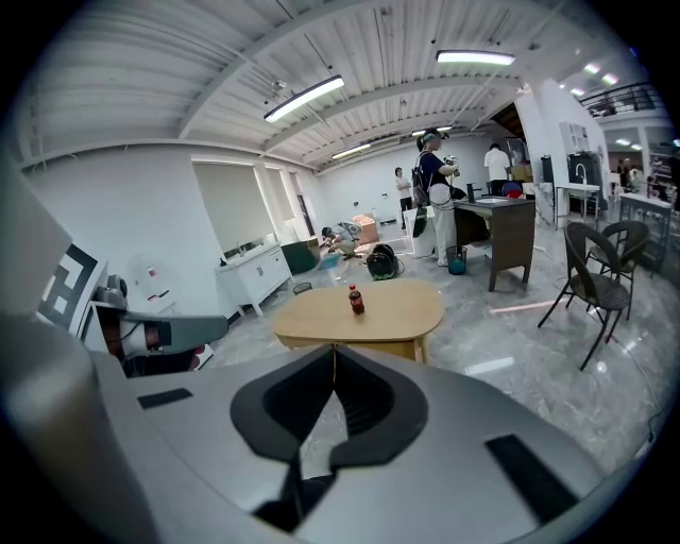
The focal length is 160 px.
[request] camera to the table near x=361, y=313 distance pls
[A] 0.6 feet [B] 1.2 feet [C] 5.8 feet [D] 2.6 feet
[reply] [D] 2.6 feet
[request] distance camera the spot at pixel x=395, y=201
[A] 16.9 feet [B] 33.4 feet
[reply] [A] 16.9 feet
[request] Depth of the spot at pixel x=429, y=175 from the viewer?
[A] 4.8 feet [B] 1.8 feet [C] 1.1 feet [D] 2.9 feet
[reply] [A] 4.8 feet
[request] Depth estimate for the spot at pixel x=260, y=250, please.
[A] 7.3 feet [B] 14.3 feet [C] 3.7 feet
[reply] [A] 7.3 feet
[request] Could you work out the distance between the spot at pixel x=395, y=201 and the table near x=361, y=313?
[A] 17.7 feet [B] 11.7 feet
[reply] [A] 17.7 feet
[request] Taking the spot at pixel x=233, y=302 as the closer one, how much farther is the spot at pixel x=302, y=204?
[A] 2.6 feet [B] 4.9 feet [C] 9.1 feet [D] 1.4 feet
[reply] [C] 9.1 feet
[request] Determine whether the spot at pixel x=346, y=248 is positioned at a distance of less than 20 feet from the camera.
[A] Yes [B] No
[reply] [A] Yes
